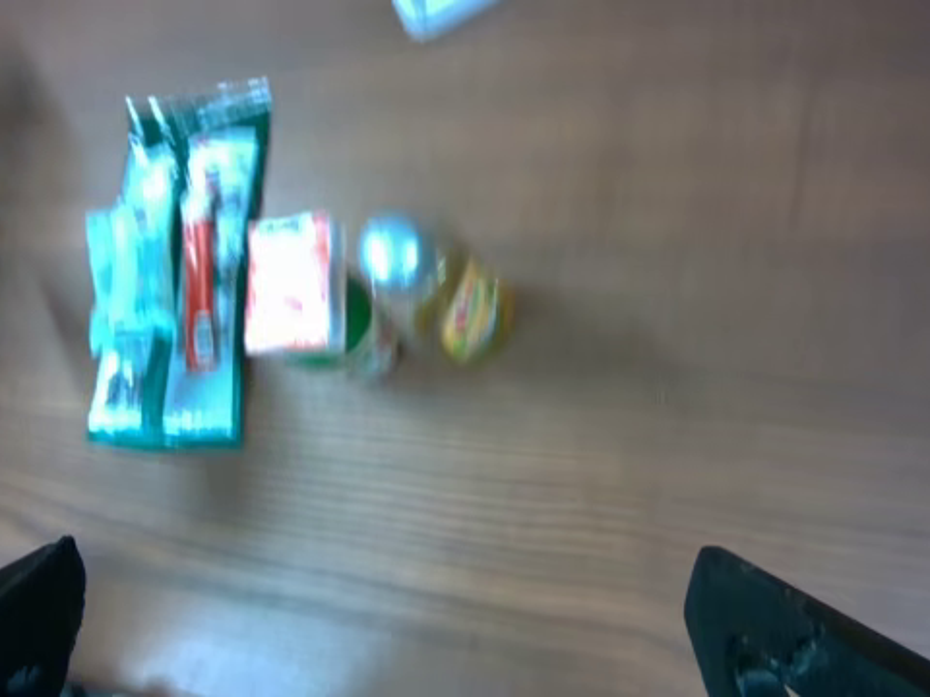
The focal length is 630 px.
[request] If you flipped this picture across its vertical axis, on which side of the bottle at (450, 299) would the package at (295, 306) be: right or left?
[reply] right
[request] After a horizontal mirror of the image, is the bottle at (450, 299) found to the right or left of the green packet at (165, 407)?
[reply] left
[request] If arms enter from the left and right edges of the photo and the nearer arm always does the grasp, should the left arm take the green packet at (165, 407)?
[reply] yes
